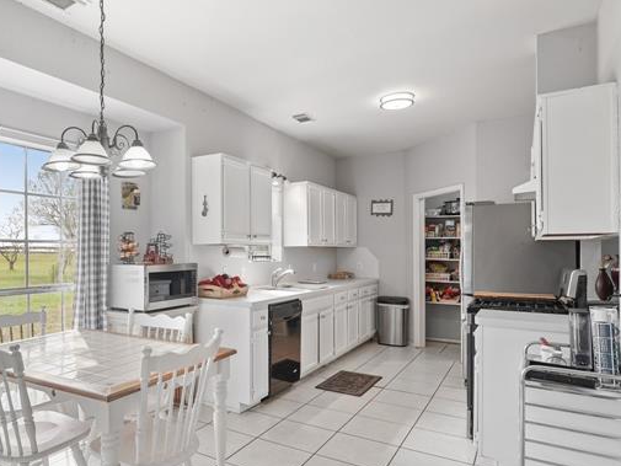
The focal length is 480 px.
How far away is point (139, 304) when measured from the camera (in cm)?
351

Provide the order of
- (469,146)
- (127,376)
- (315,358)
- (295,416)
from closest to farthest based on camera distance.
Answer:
(127,376), (295,416), (315,358), (469,146)

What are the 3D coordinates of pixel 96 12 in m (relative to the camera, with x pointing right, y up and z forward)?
(-1.35, 1.39, 2.80)

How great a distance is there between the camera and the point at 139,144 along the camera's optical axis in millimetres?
2462

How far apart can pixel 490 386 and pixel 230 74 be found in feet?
9.66

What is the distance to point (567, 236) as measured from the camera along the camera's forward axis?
9.66ft

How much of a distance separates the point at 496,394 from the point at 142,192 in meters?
3.07

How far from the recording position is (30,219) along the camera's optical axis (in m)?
3.15

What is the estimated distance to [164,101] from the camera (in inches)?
150

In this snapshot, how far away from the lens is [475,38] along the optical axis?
3749 mm

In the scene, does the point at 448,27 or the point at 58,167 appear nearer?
the point at 58,167

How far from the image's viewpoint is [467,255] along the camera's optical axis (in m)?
4.71

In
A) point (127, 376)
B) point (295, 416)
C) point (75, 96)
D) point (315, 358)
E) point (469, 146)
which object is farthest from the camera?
point (469, 146)

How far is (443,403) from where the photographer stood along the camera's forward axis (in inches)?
174

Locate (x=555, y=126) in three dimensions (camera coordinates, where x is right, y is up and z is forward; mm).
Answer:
(1194, 550, 2858)

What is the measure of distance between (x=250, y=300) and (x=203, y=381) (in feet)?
6.59

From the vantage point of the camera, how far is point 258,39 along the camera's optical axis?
11.2 feet

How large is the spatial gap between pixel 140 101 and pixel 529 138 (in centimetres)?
418

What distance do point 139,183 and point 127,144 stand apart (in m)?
0.45

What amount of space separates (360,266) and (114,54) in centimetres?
496

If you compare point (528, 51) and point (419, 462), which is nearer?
point (419, 462)

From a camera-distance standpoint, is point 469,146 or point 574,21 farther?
point 469,146

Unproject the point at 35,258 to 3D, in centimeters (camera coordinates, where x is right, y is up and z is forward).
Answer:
(-204, -19, 316)
